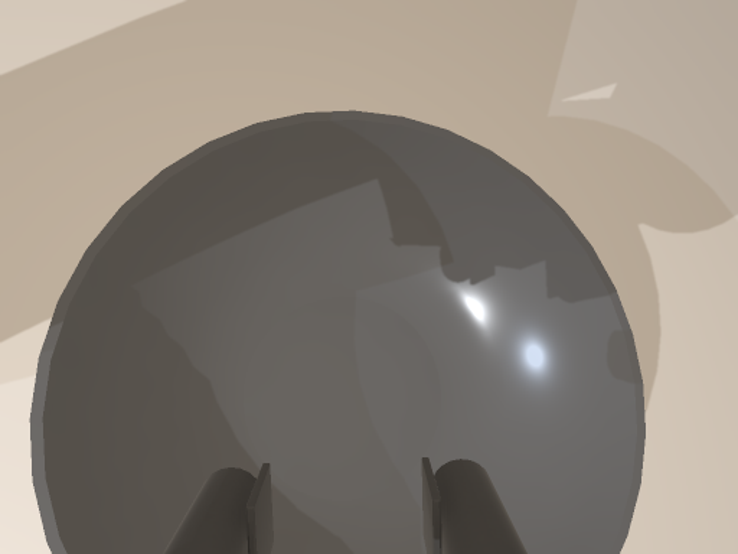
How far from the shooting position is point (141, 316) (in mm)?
175

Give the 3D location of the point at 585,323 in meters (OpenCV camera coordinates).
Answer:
(0.072, 0.016, 0.189)

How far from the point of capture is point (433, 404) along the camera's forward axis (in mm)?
208

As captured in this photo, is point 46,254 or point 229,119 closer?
point 46,254

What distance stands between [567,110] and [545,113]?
0.035ft

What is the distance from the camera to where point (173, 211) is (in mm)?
170

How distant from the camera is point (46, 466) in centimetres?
14.2

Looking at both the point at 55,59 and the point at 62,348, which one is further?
the point at 55,59

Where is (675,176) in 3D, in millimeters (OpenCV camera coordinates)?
(136, -44, 251)

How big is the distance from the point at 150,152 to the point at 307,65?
7.1 cm

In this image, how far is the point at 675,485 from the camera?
22.5cm

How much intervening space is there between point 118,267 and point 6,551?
0.329 feet

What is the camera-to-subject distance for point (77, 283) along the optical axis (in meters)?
0.151

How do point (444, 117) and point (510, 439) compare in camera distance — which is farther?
point (444, 117)

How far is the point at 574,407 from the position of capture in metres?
0.191

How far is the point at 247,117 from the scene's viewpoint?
0.720 feet

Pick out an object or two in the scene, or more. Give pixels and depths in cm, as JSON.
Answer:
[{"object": "bowl", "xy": [338, 348], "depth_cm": 20.6}]

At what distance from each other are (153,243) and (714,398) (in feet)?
0.742
